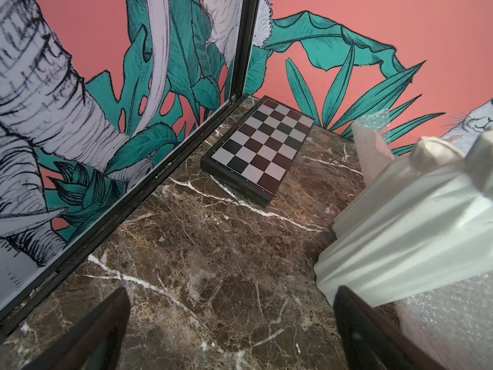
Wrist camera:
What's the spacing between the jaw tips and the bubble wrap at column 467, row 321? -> 42.5 centimeters in a straight line.
